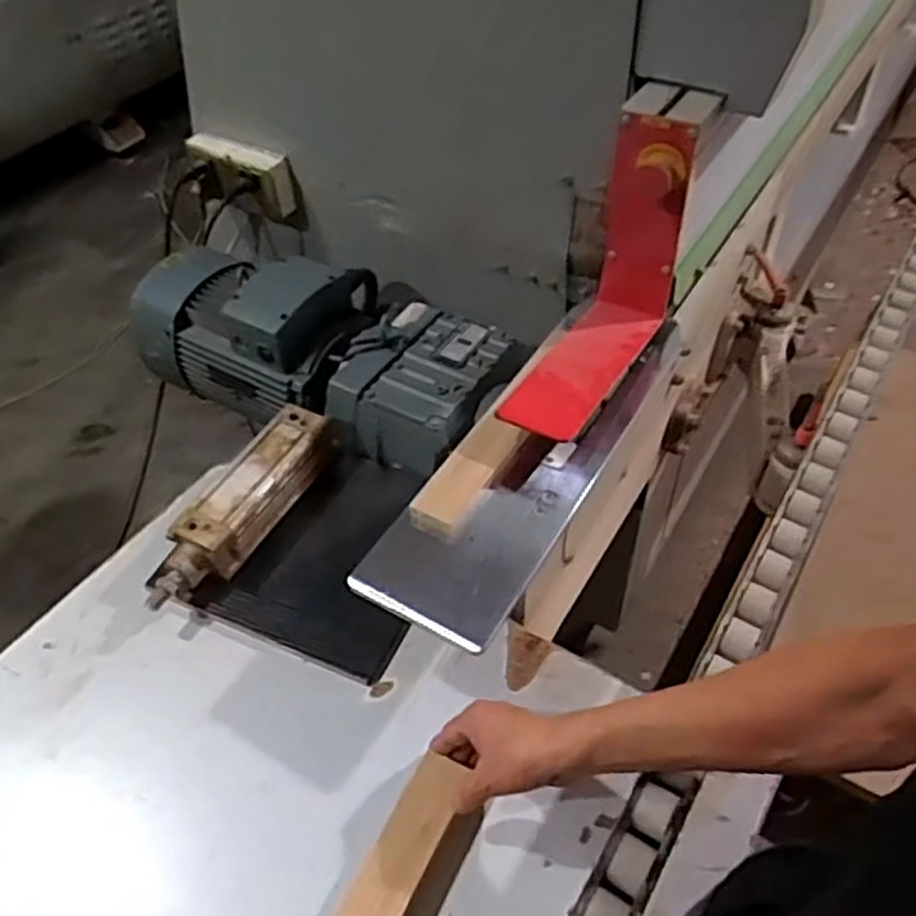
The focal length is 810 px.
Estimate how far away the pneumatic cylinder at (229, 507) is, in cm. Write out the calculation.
Edge pixels: (319, 414), (151, 608)
True size ≈ 27.9 cm
Size in pixels = sqrt((319 - 151)^2 + (608 - 414)^2) = 257 px
Distance from the camera = focal length * true size / size in pixels = 810 * 27.9 / 257 = 87.9 cm
